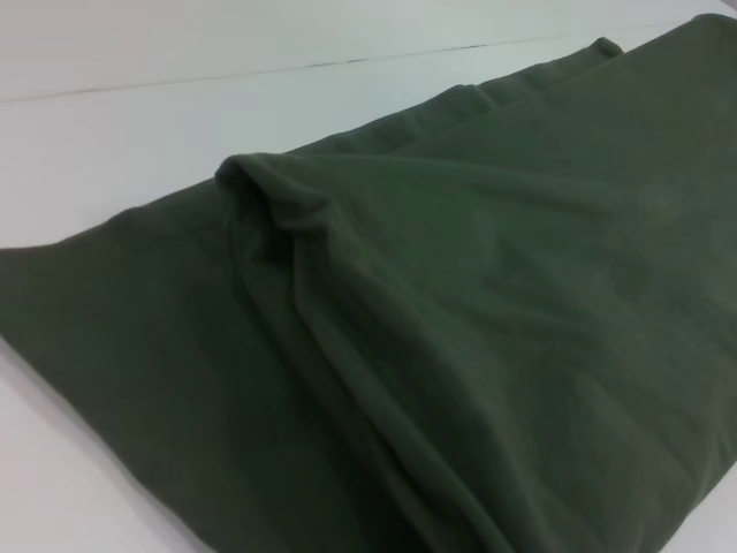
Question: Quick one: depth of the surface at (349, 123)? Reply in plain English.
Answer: From the lens, the surface at (349, 123) is about 15.6 inches away.

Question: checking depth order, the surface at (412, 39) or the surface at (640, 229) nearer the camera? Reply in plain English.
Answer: Between the surface at (412, 39) and the surface at (640, 229), the one more in the foreground is the surface at (640, 229).

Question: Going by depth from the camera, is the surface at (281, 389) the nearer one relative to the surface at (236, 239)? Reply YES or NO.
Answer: YES.

